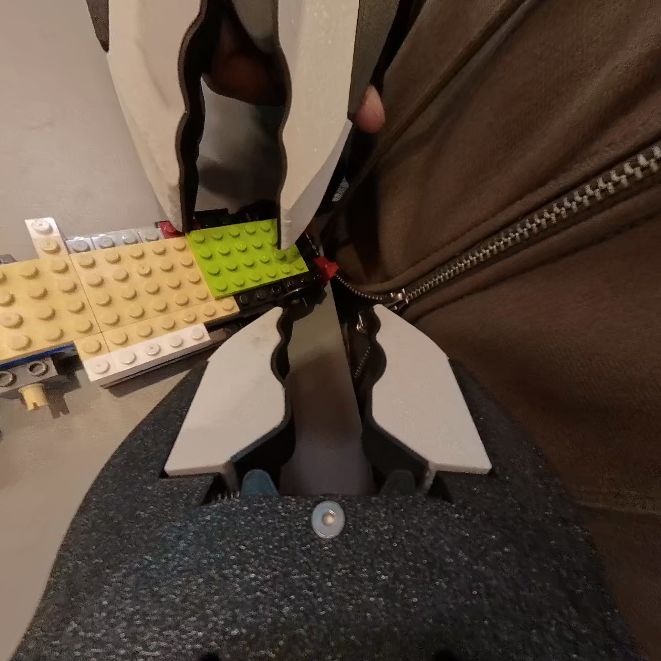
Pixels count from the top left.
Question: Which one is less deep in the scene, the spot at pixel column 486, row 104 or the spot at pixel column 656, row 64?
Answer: The spot at pixel column 656, row 64

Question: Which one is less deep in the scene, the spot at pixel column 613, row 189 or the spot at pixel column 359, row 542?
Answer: The spot at pixel column 359, row 542

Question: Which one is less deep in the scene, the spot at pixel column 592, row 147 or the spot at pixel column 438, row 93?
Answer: The spot at pixel column 592, row 147

